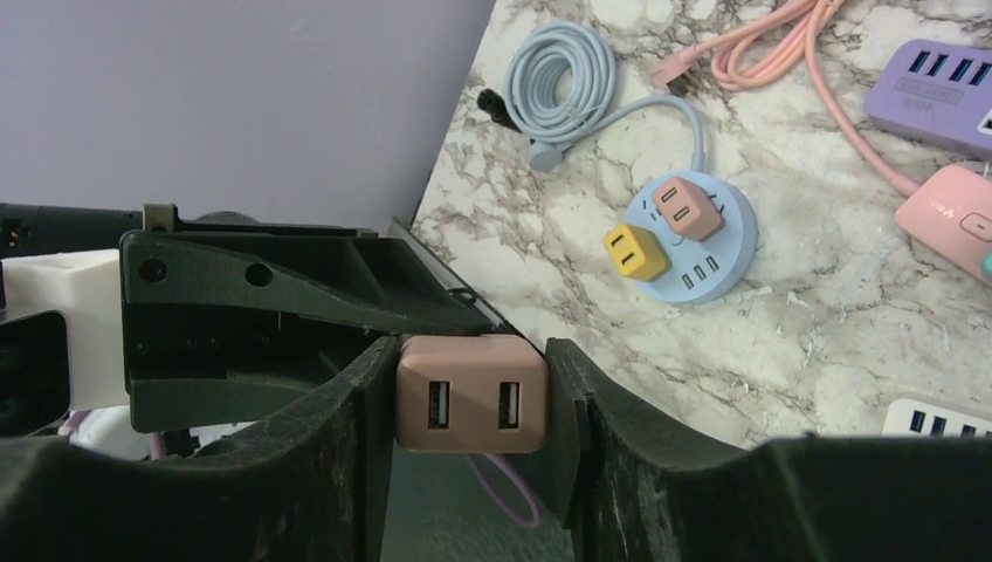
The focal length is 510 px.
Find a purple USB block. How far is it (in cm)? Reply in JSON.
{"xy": [928, 102], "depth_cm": 30.1}
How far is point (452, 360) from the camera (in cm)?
11.8
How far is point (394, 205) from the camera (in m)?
0.753
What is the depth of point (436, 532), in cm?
64.6
